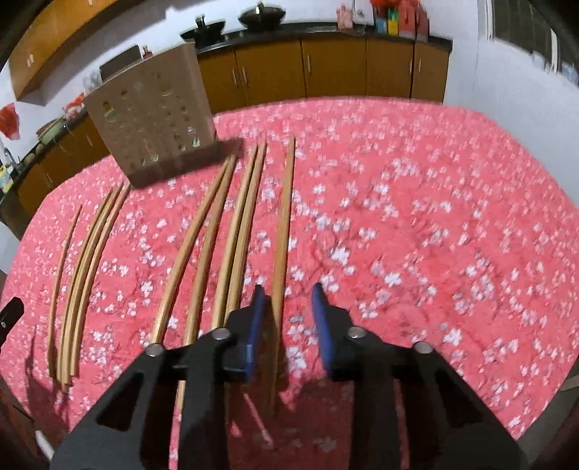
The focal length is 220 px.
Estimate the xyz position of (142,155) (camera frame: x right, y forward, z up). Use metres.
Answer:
(-0.169, 0.204, 0.091)

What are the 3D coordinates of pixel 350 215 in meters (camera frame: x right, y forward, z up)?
(0.046, 0.165, 0.015)

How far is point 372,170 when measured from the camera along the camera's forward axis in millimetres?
199

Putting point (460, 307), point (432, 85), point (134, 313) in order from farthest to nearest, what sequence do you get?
point (432, 85) → point (134, 313) → point (460, 307)

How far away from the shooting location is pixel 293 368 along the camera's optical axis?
104 mm

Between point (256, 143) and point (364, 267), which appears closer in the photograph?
point (364, 267)

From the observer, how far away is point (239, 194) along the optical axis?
7.37 inches

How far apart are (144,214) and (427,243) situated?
0.258 meters

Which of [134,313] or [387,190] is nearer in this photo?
[134,313]

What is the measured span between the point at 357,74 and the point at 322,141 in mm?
1311

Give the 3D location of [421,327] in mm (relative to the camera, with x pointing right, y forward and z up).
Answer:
(77, 106, -54)

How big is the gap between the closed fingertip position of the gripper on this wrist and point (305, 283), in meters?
0.012

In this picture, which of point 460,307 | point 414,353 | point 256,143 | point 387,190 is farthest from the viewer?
point 256,143

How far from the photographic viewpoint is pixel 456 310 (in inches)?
4.23

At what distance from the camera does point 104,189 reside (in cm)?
25.5

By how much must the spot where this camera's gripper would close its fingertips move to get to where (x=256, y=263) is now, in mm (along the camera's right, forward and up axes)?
(-23, 19, 18)

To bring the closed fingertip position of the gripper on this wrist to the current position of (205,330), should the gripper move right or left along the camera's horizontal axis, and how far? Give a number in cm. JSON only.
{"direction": "left", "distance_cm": 5.2}

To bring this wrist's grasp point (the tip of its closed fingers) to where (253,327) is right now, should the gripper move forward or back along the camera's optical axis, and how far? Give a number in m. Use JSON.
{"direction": "back", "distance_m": 0.045}

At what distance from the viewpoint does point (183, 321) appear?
126mm

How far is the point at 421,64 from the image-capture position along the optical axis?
1.011 meters

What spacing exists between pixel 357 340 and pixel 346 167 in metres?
0.170

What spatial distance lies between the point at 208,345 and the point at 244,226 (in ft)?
0.345

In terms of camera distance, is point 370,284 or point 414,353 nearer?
point 414,353

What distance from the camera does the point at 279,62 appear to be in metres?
0.997

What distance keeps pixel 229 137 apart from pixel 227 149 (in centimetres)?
3.5

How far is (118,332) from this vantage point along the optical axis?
0.120m

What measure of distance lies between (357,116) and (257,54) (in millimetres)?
1093
